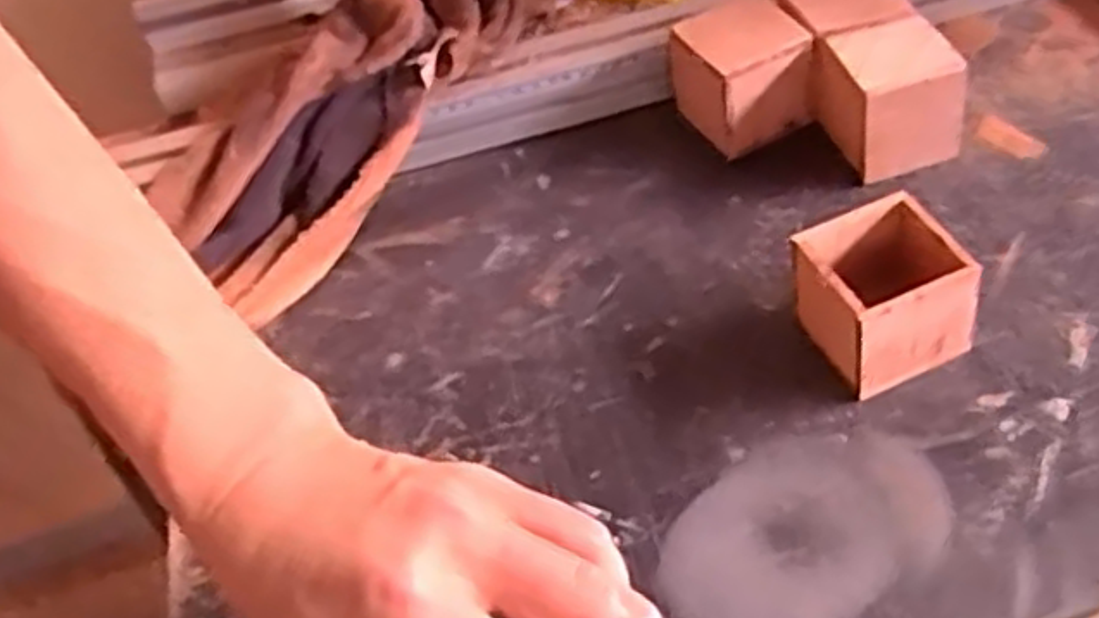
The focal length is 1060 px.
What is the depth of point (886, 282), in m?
0.465
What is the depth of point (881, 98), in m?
0.556
